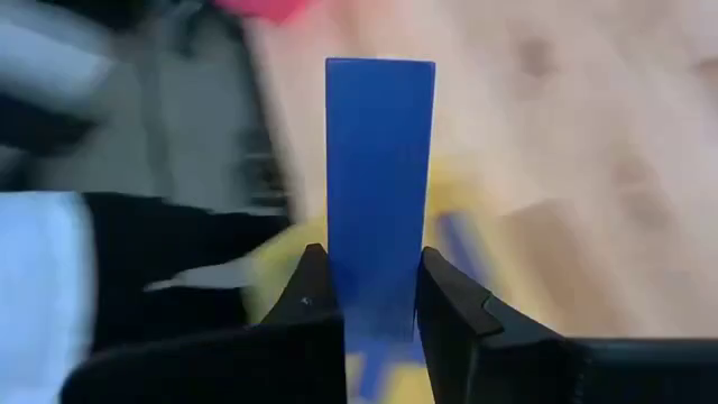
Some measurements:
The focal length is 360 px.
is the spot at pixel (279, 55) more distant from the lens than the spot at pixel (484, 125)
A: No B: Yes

B: Yes

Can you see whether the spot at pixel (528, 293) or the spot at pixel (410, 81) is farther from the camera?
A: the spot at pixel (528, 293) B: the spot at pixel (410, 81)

A: the spot at pixel (528, 293)

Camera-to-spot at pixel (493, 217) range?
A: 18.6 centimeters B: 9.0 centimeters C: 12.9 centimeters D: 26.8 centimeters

D: 26.8 centimeters

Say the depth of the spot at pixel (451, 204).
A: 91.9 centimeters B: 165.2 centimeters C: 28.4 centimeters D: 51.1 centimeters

C: 28.4 centimeters

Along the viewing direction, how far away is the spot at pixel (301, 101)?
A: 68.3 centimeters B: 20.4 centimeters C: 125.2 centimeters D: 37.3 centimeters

D: 37.3 centimeters

